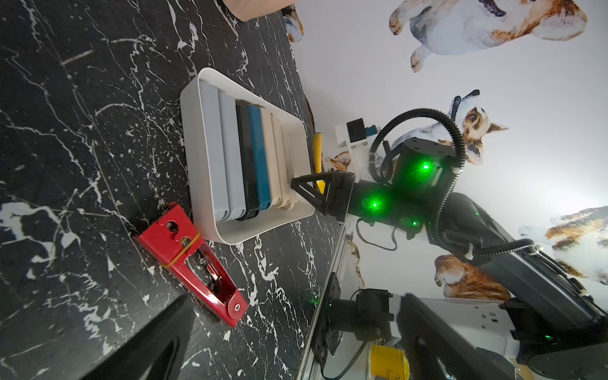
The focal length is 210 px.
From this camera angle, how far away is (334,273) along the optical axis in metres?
0.59

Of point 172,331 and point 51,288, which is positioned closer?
point 172,331

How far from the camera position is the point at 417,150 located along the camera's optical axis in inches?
9.87

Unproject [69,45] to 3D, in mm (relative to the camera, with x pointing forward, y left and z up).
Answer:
(162, 175, 101)

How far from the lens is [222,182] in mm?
233

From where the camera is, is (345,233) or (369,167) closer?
(369,167)

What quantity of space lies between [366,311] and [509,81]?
0.58m

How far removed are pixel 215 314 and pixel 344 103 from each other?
1.877 feet

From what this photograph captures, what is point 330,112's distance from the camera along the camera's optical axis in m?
0.64

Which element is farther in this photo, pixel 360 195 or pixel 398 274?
pixel 398 274

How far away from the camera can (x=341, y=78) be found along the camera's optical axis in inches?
23.52

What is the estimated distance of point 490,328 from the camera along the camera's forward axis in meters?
0.35

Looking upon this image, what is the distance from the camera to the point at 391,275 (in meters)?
0.77

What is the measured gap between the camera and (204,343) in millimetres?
226

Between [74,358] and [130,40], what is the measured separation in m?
0.25

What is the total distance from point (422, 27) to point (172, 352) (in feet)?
2.21

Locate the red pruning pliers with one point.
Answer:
(191, 263)

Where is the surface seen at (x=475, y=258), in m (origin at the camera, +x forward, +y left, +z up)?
(0.269, -0.227, -0.086)
